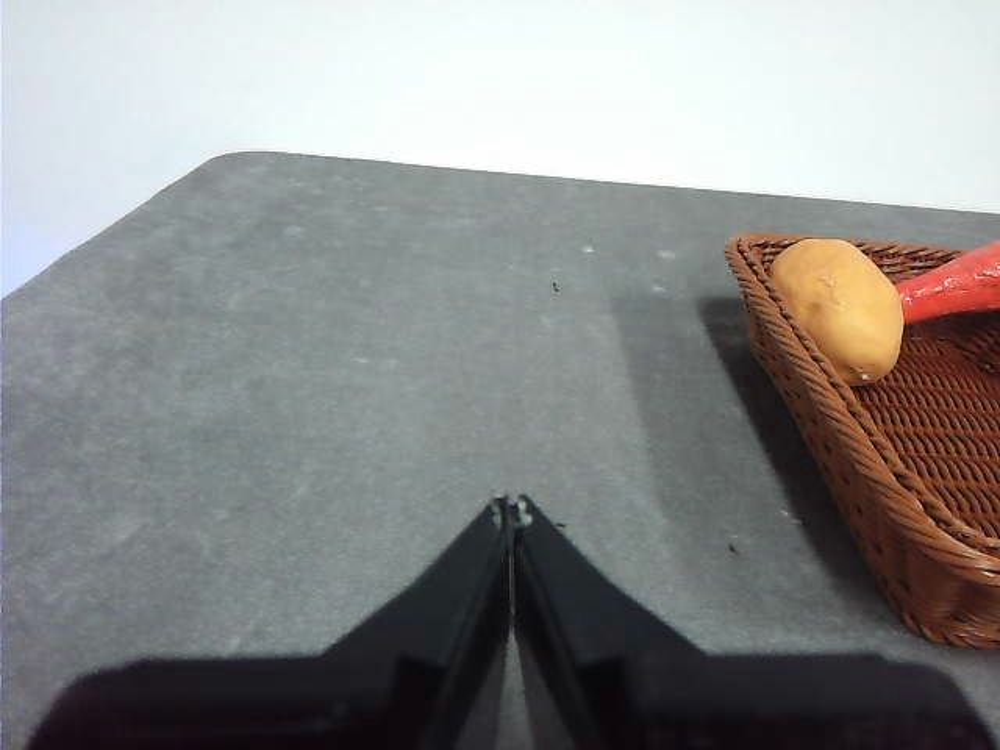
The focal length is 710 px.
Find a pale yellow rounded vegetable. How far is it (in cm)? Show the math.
Position in the image: (846, 303)
Opposite edges: (797, 242), (894, 365)
Size in pixels = √((894 − 797)² + (365 − 242)²) = 157 px
Physical size ≈ 8.7 cm
Depth = focal length × physical size ÷ size in pixels = 710 × 8.7 ÷ 157 = 39.3 cm
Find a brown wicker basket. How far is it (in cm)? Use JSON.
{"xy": [903, 428], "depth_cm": 36.5}
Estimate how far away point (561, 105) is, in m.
0.70
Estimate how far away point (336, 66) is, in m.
0.69
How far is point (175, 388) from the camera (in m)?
0.37
